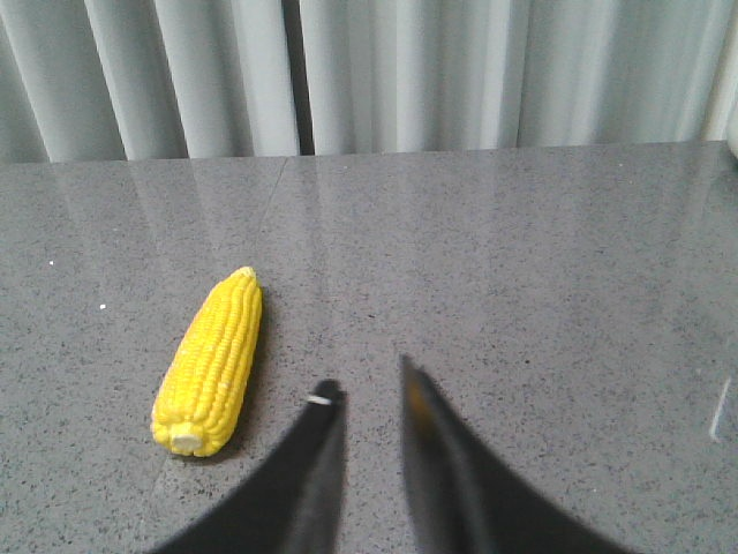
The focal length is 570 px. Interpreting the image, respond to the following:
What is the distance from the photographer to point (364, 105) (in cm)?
75.8

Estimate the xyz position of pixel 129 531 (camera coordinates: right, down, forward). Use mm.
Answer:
(-127, 145, 310)

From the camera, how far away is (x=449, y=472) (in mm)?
78

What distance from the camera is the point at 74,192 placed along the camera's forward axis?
0.698 m

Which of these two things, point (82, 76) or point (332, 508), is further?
point (82, 76)

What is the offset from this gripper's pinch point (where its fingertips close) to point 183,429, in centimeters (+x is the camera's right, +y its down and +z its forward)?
(-10.6, 6.3, 20.9)

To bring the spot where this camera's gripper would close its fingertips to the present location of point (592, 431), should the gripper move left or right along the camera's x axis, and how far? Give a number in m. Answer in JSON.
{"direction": "right", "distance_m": 0.137}

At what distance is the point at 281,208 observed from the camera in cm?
63.7

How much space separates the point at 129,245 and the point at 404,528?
41.1 centimetres

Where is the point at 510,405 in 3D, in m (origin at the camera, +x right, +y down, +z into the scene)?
(0.095, 0.093, 0.373)

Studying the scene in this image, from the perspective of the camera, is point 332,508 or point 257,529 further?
point 332,508

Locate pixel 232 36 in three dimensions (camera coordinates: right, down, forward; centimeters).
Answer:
(-16.9, -28.7, 72.4)

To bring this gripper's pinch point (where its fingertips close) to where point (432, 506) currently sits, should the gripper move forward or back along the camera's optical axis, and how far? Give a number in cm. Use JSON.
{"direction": "back", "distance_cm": 3.8}

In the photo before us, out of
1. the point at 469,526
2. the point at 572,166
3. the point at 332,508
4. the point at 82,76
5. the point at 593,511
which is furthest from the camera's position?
the point at 82,76

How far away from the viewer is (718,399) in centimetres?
36.9

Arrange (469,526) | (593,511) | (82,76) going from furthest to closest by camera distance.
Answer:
(82,76)
(593,511)
(469,526)

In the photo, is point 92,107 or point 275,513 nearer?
point 275,513

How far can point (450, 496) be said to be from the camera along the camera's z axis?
72 millimetres

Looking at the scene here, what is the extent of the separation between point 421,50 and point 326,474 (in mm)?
693

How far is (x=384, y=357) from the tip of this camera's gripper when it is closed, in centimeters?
30.4

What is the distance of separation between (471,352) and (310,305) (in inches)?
5.55

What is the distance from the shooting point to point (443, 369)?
0.404m

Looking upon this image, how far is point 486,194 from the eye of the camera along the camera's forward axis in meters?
0.643

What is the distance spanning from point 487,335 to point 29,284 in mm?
411

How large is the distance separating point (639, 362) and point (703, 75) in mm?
489

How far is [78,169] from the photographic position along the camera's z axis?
2.503 feet

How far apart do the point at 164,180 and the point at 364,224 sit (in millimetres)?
287
